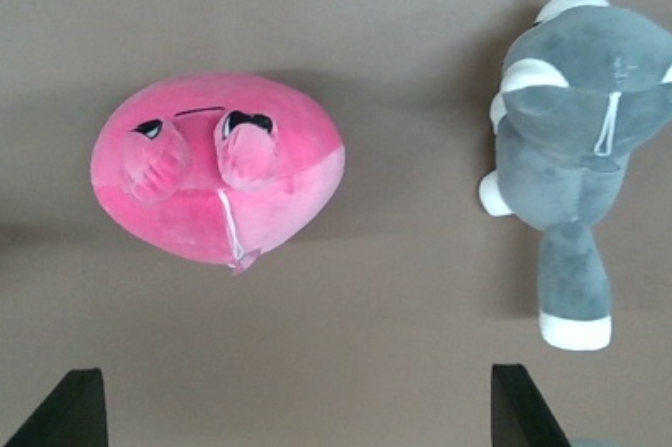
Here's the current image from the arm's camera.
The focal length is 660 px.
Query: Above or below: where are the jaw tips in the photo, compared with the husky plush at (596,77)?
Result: below
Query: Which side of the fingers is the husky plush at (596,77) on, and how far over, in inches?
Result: right: 6.7 inches
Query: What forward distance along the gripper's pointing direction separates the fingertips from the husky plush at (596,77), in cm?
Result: 25.0 centimetres
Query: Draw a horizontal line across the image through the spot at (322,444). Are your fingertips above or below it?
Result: above
